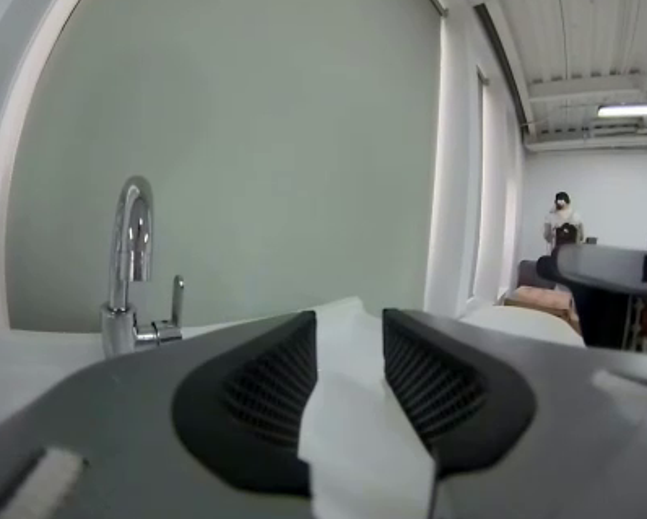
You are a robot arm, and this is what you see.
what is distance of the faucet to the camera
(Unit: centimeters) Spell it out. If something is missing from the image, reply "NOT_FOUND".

fifteen centimetres

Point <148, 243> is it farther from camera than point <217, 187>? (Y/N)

N

